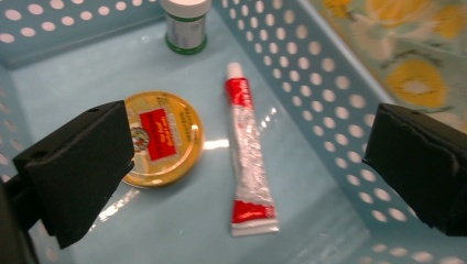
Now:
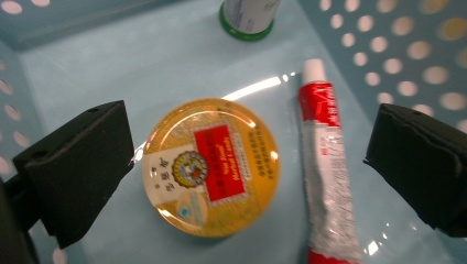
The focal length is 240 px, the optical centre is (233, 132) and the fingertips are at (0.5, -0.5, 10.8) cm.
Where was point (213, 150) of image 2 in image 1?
[153, 126]
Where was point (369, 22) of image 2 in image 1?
[265, 33]
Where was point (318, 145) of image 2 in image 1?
[236, 121]
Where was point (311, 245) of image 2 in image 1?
[232, 194]
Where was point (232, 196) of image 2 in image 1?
[167, 156]
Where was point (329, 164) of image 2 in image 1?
[244, 134]
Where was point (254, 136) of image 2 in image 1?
[184, 115]
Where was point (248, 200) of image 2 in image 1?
[179, 159]
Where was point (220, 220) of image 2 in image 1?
[158, 173]
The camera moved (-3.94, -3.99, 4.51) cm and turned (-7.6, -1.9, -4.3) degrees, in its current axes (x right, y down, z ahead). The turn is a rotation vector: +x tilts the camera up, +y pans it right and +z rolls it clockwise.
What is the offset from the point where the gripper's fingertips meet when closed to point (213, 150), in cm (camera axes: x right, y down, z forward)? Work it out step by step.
In image 1: (153, 126)
Lens distortion: small
With the camera's turn undone = (153, 126) rotated by (7.6, 1.9, 4.3) degrees = (163, 88)
Disparity in y = 88 − 150 = -62 px
Pixels from centre = 88 − 132 = -44 px
Depth = (focal length × move down − pixels from centre × move ahead) ÷ disparity = (240 × (-3.99) − (-44) × 4.51) ÷ (-62) = (-957.6 − (-198.44)) ÷ (-62) = -759.16 ÷ (-62) = 12.2 cm
Right of the camera = (x − centre x) × depth ÷ focal length = (213 − 233) × 12.2 ÷ 240 = -1.0 cm
Down from the camera = (y − centre y) × depth ÷ focal length = (150 − 132) × 12.2 ÷ 240 = 0.9 cm
From the fingertips = (right, down, depth) − fingertips = (-1.0, 0.9, 12.2) − (0.5, -0.5, 10.8) = (-1.5, 1.4, 1.4) cm
Between the fingers? no
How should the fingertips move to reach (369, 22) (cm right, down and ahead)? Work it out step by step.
In image 1: (265, 33)
Lens distortion: small
With the camera's turn undone = (265, 33) rotated by (7.6, 1.9, 4.3) degrees = (285, -4)
Disparity in x = 285 − 369 = -84 px
Pixels from centre = 285 − 233 = 52 px
Depth = (focal length × move right − pixels from centre × move ahead) ÷ disparity = (240 × (-3.94) − 52 × 4.51) ÷ (-84) = (-945.6 − 234.52) ÷ (-84) = -1180.12 ÷ (-84) = 14.0 cm
Right of the camera = (x − centre x) × depth ÷ focal length = (369 − 233) × 14.0 ÷ 240 = 7.9 cm
Down from the camera = (y − centre y) × depth ÷ focal length = (22 − 132) × 14.0 ÷ 240 = -6.4 cm
From the fingertips = (right, down, depth) − fingertips = (7.9, -6.4, 14.0) − (0.5, -0.5, 10.8) = (7.4, -5.9, 3.2) cm
Between the fingers? no
